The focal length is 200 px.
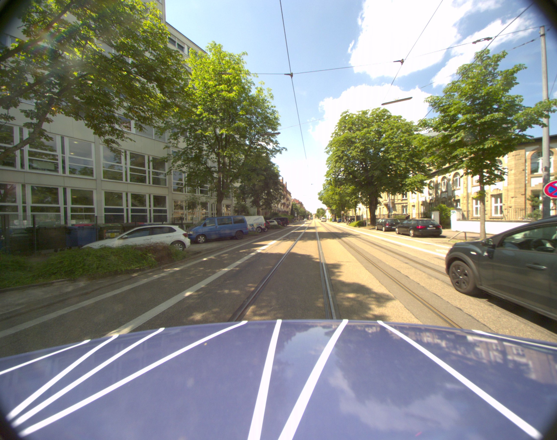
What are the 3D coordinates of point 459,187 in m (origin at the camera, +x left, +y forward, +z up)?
(-23.04, 24.98, 4.38)

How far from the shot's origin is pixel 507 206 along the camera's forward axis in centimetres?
1860

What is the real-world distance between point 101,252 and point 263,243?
862 cm

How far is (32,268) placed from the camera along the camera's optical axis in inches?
221

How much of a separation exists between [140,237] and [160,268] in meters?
2.43

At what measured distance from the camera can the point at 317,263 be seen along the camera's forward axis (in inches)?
282

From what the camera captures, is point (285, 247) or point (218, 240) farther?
point (218, 240)

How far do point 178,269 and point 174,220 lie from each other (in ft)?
47.2

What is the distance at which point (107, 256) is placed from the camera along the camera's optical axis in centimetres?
621

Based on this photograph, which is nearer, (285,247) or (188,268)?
(188,268)

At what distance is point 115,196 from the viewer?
2009 centimetres

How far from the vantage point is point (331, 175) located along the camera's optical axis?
101 ft

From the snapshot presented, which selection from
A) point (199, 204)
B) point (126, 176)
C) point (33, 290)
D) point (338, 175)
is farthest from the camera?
point (338, 175)

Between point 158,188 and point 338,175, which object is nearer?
point 158,188

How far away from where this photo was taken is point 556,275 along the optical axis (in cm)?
234

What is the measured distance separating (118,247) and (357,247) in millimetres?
11066

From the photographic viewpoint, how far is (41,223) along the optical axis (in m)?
13.5

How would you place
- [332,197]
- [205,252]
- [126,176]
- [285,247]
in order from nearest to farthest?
[205,252] → [285,247] → [126,176] → [332,197]

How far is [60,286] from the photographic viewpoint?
5086 mm

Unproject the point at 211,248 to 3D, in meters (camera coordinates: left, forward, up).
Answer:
(4.05, 11.72, -1.59)

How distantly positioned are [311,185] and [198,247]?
50.7 ft

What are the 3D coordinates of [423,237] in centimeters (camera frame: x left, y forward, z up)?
(-1138, 1548, -122)

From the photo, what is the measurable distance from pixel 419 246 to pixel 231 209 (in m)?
28.1
